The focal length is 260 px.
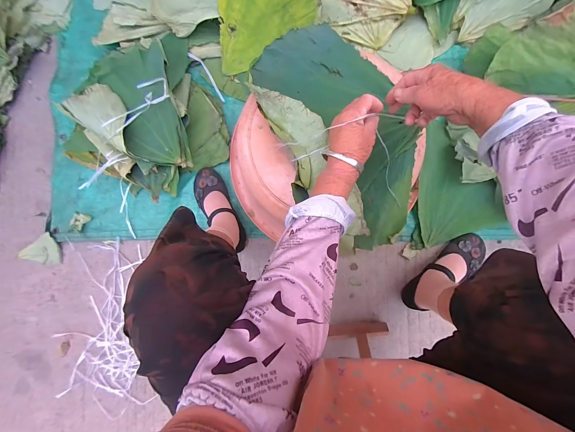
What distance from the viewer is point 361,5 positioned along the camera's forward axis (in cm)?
60.0

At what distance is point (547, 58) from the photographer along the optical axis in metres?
0.508

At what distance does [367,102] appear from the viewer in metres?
0.346

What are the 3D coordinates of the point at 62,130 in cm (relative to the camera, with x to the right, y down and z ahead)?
(-63.0, -24.0, 71.9)

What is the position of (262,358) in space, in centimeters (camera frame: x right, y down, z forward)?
(-2.1, 12.0, 21.6)

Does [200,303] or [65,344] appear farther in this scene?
[65,344]

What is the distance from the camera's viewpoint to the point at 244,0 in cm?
59.9

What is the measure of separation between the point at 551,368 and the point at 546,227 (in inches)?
4.92

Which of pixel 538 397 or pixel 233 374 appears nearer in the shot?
pixel 233 374

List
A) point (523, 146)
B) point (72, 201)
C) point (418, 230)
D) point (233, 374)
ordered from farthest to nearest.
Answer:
point (72, 201) → point (418, 230) → point (523, 146) → point (233, 374)

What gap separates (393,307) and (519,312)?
0.404 metres

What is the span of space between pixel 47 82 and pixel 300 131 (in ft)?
2.713

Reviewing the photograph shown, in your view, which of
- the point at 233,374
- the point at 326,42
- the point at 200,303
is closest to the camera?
the point at 233,374

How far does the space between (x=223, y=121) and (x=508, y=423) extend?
69.5cm

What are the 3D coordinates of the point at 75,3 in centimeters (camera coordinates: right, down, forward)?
(-60.4, -60.4, 72.9)

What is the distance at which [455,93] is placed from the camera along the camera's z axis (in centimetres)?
29.9

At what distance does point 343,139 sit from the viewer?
35.2 centimetres

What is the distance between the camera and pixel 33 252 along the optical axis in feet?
2.407

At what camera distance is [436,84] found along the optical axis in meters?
0.317

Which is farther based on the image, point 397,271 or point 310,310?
point 397,271

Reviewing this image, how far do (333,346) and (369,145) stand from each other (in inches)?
20.40

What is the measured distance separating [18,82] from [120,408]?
0.959 meters

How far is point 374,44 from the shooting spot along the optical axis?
2.129 feet
